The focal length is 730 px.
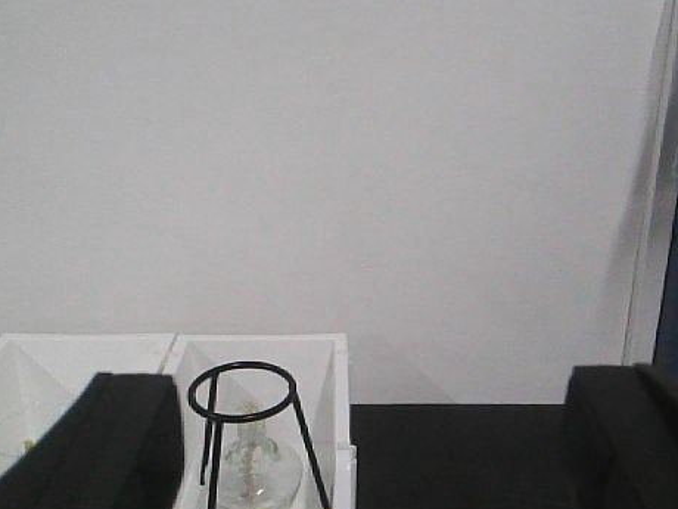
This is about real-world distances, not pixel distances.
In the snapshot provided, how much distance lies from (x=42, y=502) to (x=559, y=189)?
0.662 meters

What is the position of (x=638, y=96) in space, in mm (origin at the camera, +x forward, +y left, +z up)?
(661, -278, 147)

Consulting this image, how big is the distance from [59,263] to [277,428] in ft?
0.954

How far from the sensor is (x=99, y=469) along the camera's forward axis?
9.0 centimetres

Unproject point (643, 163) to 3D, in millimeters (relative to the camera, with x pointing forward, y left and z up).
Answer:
(682, -291, 87)

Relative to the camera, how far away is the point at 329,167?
68.6cm

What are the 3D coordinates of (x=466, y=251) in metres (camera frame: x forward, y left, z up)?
(0.715, -0.126, 0.002)

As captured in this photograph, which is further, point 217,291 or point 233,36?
point 217,291

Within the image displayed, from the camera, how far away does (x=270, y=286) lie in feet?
2.394

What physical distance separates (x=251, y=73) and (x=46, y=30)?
179 millimetres

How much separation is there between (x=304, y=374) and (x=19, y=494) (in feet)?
1.965

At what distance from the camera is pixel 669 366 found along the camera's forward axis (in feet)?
2.376

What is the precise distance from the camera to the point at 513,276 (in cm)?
72.4

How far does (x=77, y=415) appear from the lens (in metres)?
0.101

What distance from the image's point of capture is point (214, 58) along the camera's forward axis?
65.3 cm

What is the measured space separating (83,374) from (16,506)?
25.07 inches

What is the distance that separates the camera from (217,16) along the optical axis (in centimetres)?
64.0

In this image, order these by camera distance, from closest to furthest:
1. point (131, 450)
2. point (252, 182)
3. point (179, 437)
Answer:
point (131, 450), point (179, 437), point (252, 182)

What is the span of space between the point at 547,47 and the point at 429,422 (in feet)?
1.260

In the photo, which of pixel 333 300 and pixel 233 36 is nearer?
pixel 233 36

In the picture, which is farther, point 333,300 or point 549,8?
point 333,300

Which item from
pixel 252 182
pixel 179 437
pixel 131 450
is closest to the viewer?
pixel 131 450

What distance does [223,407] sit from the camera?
0.596m
